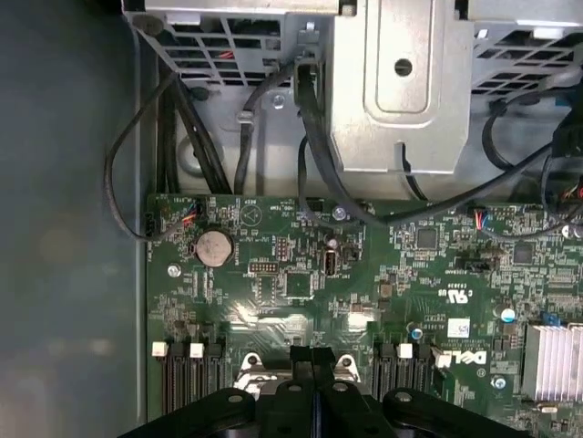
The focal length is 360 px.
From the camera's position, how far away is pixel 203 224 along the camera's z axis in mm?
209

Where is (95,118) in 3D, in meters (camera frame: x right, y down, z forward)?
(-0.084, -0.045, 0.153)

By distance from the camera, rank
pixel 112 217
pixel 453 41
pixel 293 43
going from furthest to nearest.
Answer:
1. pixel 112 217
2. pixel 293 43
3. pixel 453 41

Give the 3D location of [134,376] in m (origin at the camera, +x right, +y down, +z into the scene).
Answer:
(-0.090, 0.088, 0.205)

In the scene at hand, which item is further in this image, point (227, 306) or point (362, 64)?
point (227, 306)

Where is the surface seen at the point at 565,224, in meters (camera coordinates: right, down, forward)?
(0.152, 0.001, 0.198)

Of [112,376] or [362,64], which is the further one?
[112,376]

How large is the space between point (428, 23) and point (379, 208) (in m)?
0.106

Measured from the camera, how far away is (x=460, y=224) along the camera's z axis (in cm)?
21.2

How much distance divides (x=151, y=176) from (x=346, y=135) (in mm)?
136

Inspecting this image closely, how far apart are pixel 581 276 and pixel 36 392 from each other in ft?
0.917

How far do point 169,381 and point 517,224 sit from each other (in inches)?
8.93

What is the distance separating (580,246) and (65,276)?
10.68 inches

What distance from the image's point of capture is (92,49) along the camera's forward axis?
149mm

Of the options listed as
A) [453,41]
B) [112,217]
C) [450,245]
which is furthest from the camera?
[450,245]

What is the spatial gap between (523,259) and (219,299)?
18.2cm

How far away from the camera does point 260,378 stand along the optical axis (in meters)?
0.203

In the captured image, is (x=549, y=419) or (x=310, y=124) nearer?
(x=310, y=124)

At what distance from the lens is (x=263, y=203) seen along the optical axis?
209 mm

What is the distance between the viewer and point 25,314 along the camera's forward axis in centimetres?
11.5

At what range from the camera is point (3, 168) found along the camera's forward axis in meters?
0.102

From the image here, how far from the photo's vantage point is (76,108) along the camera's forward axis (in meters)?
0.139

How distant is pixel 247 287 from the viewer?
212 millimetres
